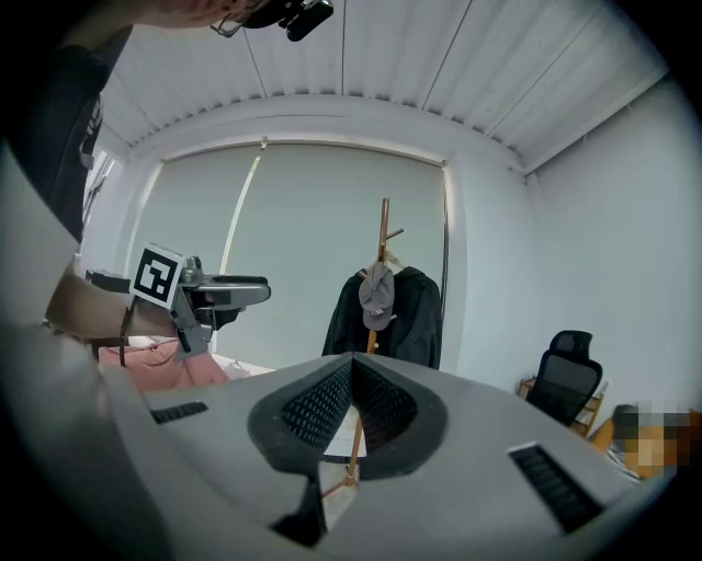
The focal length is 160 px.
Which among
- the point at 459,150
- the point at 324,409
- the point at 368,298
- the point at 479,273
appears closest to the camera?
the point at 324,409

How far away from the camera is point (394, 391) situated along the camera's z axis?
72mm

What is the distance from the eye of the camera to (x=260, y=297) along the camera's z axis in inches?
8.52

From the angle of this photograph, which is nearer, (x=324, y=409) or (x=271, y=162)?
(x=324, y=409)

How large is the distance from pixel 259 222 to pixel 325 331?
3.224 ft

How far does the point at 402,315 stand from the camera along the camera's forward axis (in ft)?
2.206

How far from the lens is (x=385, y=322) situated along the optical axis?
67.7cm

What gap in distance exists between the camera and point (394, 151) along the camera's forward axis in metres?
1.307

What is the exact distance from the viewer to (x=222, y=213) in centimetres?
117.6

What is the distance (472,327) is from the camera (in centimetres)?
98.5

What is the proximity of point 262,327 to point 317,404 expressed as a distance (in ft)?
4.083

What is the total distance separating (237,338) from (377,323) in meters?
1.095

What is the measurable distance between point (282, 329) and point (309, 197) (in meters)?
1.030

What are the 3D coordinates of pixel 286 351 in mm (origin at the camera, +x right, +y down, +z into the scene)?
(-474, 547, 1087)

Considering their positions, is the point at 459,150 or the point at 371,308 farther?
the point at 459,150

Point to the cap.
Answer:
[375,297]

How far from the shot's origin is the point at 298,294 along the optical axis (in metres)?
1.142

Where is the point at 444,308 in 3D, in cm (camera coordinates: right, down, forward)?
(74.1, 26.6, 122.1)
